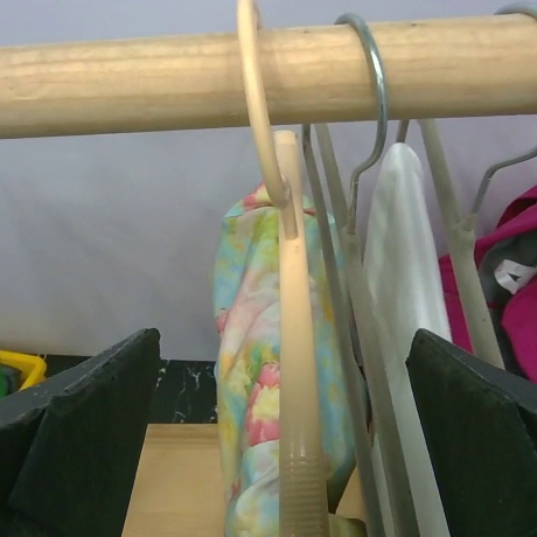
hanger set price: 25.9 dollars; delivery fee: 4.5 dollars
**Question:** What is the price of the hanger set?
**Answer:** 25.9 dollars

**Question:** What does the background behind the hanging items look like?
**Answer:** A plain, pale greyish wall

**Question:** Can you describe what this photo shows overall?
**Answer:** Several hangers hang from a horizontal wooden bar, with a pastel floral cloth, a white cloth and a magenta item among them. Two dark gripper fingers reach in from the left and right edges. Behind the bar is a plain pale wall, and part of a yellow container shows at the left.

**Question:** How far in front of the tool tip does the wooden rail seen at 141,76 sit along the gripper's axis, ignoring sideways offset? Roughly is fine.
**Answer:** ~48 mm

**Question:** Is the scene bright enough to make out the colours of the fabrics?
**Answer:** Yes, it is bright enough

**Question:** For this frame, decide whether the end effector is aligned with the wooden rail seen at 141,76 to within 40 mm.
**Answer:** Nope

